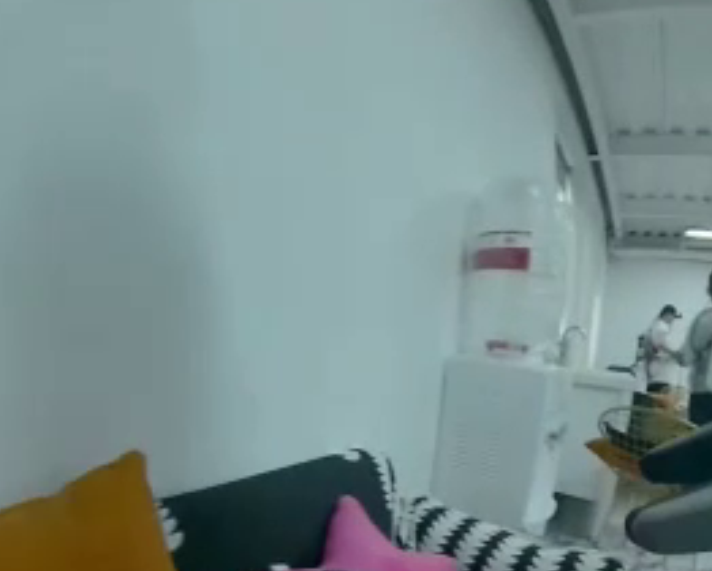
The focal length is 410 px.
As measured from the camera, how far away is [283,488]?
21.19 inches

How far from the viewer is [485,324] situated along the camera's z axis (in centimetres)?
104.2

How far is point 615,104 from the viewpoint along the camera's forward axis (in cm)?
295.2

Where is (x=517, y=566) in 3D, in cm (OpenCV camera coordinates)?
(26.4, 42.8, 52.5)

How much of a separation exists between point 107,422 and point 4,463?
124 mm

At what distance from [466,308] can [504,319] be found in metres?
0.104

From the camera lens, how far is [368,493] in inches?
26.01

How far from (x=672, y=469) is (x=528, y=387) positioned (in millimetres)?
706

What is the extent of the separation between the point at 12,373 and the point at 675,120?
4183mm

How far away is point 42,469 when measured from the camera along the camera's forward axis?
33.5cm

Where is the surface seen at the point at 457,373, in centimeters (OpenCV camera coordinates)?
(26.0, 21.7, 101.0)

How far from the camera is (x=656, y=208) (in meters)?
4.578

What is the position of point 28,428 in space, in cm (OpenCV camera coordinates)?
(-34.1, 13.3, 33.6)

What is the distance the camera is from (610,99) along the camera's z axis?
9.523 ft

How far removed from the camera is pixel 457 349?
1082 millimetres

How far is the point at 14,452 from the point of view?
317 mm
